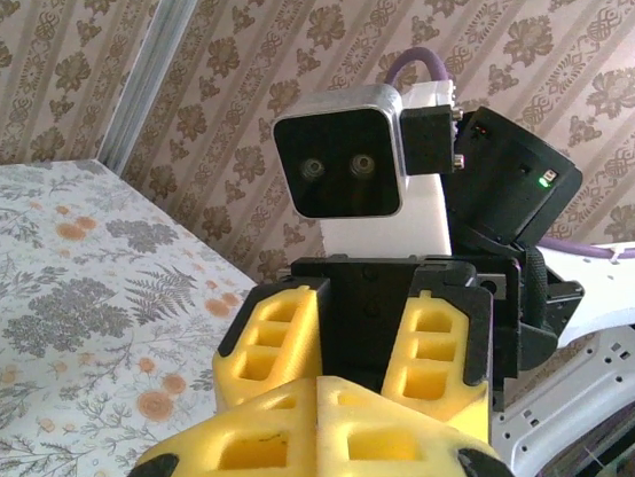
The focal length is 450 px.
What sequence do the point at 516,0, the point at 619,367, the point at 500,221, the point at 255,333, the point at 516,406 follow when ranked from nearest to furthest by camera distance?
the point at 255,333 → the point at 500,221 → the point at 619,367 → the point at 516,406 → the point at 516,0

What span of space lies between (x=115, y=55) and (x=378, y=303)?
0.78 m

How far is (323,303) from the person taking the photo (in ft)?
0.55

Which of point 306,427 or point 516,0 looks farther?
point 516,0

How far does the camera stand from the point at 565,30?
0.64 m

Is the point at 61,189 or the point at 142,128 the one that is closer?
the point at 61,189

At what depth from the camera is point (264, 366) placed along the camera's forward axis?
135 millimetres

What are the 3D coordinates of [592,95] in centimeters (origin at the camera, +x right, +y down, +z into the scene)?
(39.8, -20.7, 64.9)

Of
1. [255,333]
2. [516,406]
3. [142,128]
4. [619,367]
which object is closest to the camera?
[255,333]

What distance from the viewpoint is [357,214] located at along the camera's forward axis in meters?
0.17

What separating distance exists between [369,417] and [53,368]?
1.567 feet

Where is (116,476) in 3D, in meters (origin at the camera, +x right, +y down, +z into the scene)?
(-0.181, 0.214, 0.394)

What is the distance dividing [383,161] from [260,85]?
0.69m

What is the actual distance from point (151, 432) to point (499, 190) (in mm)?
410

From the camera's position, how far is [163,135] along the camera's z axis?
0.87 metres

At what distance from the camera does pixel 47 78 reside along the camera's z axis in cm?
67.6

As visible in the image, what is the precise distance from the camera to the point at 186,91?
83.4 cm

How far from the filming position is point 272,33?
0.76 m

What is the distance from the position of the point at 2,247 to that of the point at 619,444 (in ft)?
2.95

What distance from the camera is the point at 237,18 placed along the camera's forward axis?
774mm

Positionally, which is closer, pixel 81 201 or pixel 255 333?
pixel 255 333

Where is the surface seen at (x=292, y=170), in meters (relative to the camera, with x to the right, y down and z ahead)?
(-0.009, -0.025, 0.166)

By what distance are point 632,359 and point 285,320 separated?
15.82 inches
